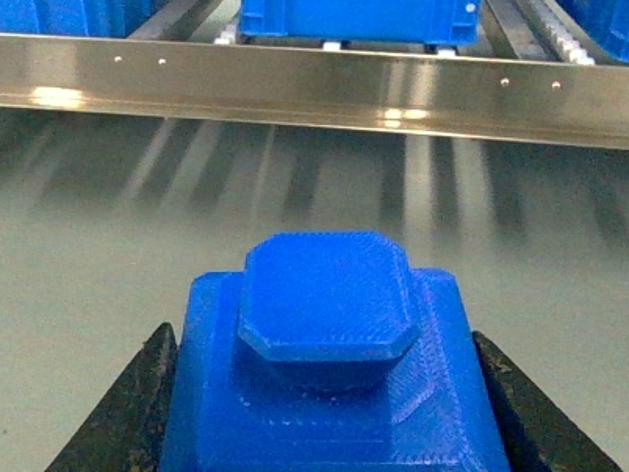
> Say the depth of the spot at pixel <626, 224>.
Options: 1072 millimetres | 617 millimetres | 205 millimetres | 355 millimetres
1072 millimetres
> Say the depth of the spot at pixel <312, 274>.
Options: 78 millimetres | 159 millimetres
78 millimetres
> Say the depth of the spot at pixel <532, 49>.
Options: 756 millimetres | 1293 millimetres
756 millimetres
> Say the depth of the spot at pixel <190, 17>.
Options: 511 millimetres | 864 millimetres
864 millimetres
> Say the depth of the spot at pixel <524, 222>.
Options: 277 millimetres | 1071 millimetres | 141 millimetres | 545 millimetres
1071 millimetres
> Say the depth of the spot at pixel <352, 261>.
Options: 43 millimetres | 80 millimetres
80 millimetres
